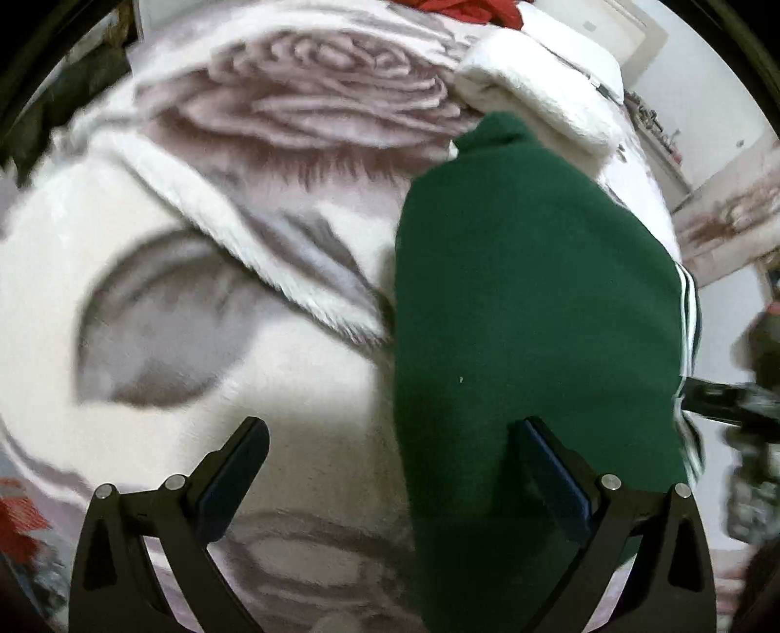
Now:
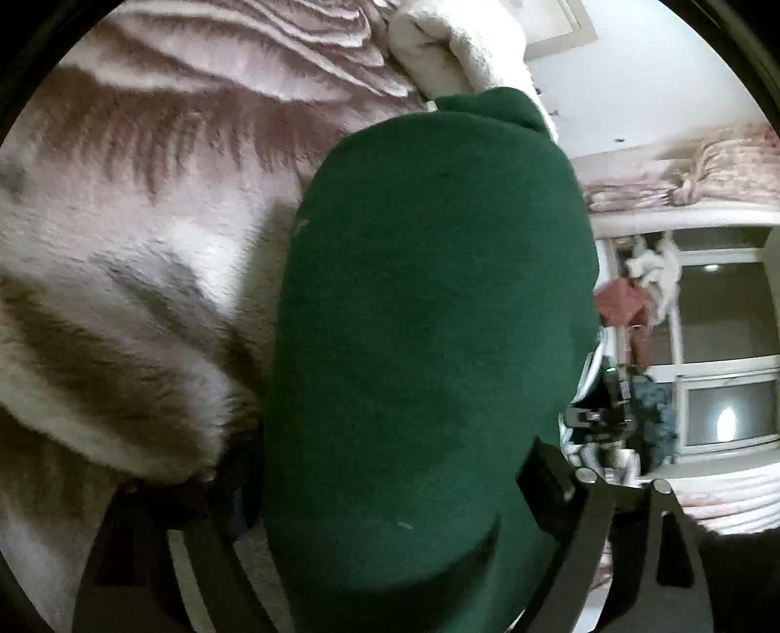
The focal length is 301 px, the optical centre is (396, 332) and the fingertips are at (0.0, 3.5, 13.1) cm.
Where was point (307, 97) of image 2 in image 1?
[398, 144]
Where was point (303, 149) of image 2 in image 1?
[397, 171]
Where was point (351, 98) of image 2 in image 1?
[433, 139]
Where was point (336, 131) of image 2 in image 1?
[421, 161]
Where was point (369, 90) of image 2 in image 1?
[447, 133]
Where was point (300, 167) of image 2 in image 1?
[395, 179]
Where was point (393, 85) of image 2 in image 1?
[470, 125]
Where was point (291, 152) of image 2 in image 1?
[388, 172]
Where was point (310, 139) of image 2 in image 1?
[402, 166]
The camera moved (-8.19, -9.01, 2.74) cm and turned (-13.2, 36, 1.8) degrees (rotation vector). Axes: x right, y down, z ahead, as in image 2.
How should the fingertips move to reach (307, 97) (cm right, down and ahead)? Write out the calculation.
In image 1: (398, 144)
Lens distortion: too large to triangulate
Depth ≈ 12.1 cm
Right of the camera ≈ -4.9 cm
Down from the camera ≈ -12.9 cm
Offset = (right, down, depth) - fingertips = (-4.9, -12.9, 12.1) - (0.0, 3.5, 13.1) = (-4.9, -16.4, -1.0) cm
Is that point where the fingertips would close? no
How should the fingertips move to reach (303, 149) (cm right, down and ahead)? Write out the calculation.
In image 1: (397, 171)
Lens distortion: large, but it mostly cancels out here
Corrected for the turn = (397, 171) rotated by (13.2, -36, -1.8) degrees = (143, 5)
Shift in x = 143 - 303 = -160 px
Pixels from centre = 143 - 396 = -253 px
Depth = (focal length * move right - pixels from centre * move ahead) / shift = (301 * (-8.19) - (-253) * 2.74) / (-160) = (-2465.19 - (-693.22)) / (-160) = -1771.97 / (-160) = 11.1 cm
Right of the camera ≈ -4.1 cm
Down from the camera ≈ -8.2 cm
Offset = (right, down, depth) - fingertips = (-4.1, -8.2, 11.1) - (0.0, 3.5, 13.1) = (-4.1, -11.7, -2.0) cm
Is that point where the fingertips would close? no
